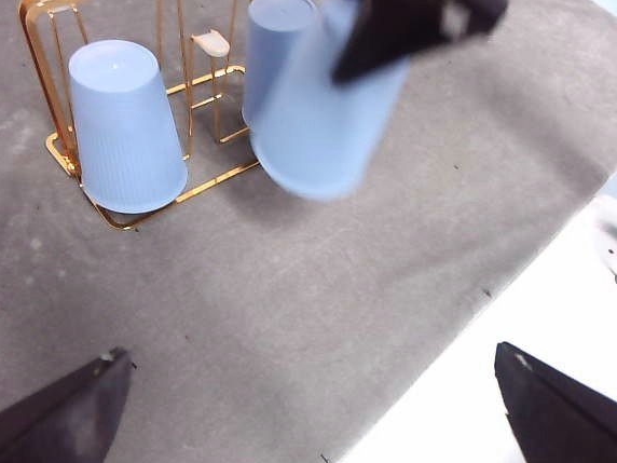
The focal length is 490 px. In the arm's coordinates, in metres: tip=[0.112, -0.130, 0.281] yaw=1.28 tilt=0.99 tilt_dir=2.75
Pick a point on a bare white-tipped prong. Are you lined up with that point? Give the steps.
Bare white-tipped prong: at (211, 42)
Spot straight below the gripper: below the image
Gap right in the image ≈ -0.061 m
Gap up in the image ≈ 0.285 m
Image right, in the arm's axes = (cos(yaw), sin(yaw)) = (cos(1.28), sin(1.28)) = (0.287, 0.958)
Image up, in the arm's axes = (-sin(yaw), cos(yaw)) = (-0.958, 0.287)
Move = gap right * image right + gap up * image up = -0.061 * (0.287, 0.958) + 0.285 * (-0.958, 0.287) = (-0.291, 0.023) m
New position = tip + move = (0.112, -0.130) + (-0.291, 0.023) = (-0.179, -0.107) m
Distance to move = sqrt((-0.291)^2 + 0.023^2) = 0.292 m
Lined up (within 0.02 m)? 0.292 >= 0.02, so no
